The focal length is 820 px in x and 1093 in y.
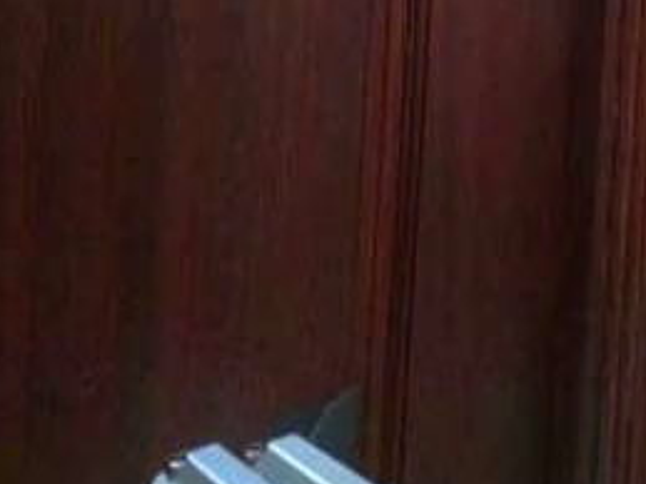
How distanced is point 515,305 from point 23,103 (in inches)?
15.11

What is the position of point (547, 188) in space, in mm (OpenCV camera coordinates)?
(178, -31, 620)

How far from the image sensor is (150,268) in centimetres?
65.5

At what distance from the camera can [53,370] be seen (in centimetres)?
66.7

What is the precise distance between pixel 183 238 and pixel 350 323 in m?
0.134

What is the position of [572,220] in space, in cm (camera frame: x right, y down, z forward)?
(18.5, -1.1, 57.8)

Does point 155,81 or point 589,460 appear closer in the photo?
point 589,460

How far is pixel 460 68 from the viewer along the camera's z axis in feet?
2.039

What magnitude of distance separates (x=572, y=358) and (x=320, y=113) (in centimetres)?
23.6

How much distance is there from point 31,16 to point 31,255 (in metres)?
0.132

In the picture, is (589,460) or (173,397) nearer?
(589,460)

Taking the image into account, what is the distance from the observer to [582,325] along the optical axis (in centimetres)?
55.4

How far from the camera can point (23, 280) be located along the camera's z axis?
66.4cm

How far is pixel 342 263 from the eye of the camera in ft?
2.105

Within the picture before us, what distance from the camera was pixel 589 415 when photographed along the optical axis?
540 millimetres

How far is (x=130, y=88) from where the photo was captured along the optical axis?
25.44 inches

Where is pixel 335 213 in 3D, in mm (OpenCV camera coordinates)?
(14, -17, 639)

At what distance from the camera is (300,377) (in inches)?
25.65

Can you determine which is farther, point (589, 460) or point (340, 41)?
point (340, 41)

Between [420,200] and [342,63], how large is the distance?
9.9 cm

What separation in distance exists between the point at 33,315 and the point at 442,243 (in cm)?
30.4
